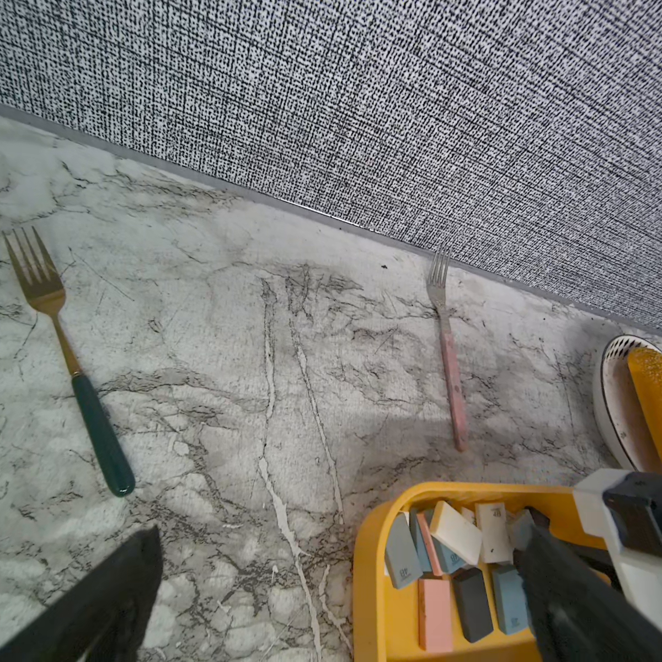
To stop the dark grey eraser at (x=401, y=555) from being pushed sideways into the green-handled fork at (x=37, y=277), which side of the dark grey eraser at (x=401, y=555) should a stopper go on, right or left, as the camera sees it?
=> left
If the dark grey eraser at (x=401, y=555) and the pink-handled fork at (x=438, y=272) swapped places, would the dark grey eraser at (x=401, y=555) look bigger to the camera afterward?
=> no
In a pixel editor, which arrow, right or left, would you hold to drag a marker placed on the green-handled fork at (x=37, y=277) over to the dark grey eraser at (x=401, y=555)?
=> right
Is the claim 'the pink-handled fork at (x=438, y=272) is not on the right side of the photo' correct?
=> no
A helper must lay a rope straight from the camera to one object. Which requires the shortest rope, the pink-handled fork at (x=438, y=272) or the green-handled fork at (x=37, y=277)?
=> the green-handled fork
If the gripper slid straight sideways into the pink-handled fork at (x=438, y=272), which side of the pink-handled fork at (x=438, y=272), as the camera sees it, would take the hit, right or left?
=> left
